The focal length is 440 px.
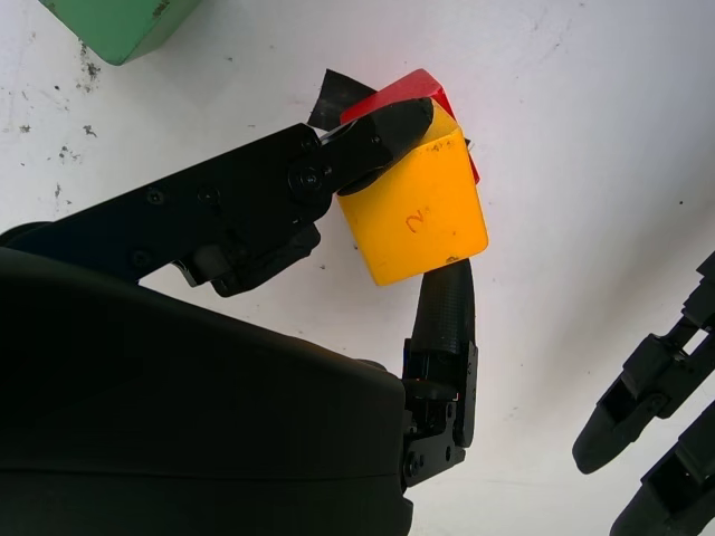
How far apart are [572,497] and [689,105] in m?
0.42

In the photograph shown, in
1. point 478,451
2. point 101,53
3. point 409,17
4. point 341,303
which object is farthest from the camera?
point 478,451

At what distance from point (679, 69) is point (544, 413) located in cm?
28.1

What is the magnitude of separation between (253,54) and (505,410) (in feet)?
1.09

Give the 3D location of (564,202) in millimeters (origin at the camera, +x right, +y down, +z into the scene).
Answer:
(122, -41, 269)

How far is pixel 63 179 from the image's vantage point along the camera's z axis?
0.773 ft

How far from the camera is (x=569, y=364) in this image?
0.35m

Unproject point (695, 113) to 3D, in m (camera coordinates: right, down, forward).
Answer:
(0.183, -0.087, 0.243)

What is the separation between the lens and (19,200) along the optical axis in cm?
24.0

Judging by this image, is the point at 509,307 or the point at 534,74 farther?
the point at 509,307

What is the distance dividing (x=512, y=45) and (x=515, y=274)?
0.469ft

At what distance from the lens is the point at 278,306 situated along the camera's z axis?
0.30 metres

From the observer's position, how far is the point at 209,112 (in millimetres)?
222

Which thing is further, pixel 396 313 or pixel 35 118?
pixel 396 313

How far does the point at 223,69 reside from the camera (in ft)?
0.69

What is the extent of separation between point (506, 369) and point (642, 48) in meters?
0.23

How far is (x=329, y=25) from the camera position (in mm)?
205

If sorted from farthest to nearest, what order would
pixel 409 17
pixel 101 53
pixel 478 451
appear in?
pixel 478 451 → pixel 409 17 → pixel 101 53

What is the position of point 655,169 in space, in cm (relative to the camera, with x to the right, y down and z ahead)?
(17.2, -6.0, 26.0)

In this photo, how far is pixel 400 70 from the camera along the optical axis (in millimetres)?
219

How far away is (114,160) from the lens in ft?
0.76

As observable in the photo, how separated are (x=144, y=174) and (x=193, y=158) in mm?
29

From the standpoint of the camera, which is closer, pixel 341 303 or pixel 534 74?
pixel 534 74
